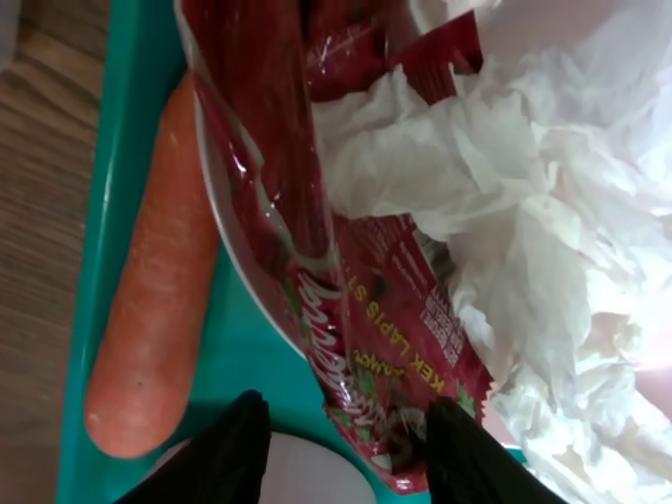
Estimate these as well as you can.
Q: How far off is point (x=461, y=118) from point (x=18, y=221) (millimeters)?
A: 130 mm
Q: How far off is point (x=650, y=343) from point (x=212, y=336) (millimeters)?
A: 138 mm
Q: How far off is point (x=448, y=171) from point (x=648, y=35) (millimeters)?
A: 47 mm
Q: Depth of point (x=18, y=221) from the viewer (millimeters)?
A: 138 mm
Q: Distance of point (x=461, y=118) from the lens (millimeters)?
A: 93 mm
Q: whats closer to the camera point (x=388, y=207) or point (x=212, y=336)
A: Point (x=388, y=207)
